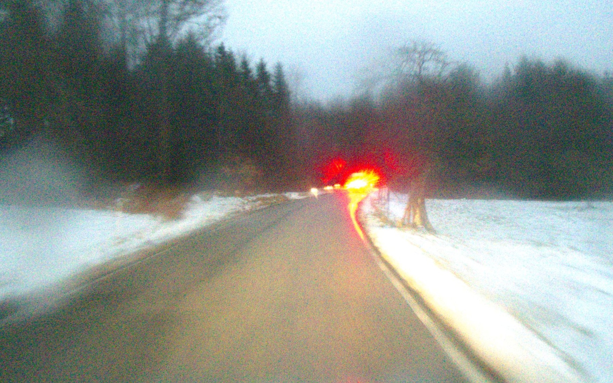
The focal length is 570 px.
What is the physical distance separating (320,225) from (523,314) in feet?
45.7

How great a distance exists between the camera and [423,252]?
12644mm

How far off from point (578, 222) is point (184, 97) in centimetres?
5595

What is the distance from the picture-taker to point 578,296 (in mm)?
9860

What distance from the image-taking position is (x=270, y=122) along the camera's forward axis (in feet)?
250

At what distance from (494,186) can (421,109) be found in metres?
53.6

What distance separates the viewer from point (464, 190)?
65.2 meters

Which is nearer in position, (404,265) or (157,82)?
(404,265)

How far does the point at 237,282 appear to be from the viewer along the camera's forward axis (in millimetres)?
8993

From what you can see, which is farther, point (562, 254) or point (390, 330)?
point (562, 254)

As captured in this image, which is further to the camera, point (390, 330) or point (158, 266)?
point (158, 266)

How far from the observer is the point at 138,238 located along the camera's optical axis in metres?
20.3

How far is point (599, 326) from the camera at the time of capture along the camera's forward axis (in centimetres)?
777

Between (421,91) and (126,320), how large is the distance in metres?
17.6

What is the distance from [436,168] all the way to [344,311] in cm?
1627

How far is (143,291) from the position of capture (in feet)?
28.3

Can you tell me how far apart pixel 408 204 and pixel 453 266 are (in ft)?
33.3

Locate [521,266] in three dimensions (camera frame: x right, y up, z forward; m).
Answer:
(4.76, -1.57, 12.55)

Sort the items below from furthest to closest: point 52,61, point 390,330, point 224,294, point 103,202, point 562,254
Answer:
point 103,202 → point 52,61 → point 562,254 → point 224,294 → point 390,330

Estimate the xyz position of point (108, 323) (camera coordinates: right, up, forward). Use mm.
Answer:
(-2338, -1487, 6704)

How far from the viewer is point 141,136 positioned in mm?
53499

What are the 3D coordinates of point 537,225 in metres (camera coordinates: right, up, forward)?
(10.74, -1.49, 26.34)

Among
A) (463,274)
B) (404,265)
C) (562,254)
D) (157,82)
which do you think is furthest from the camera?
(157,82)
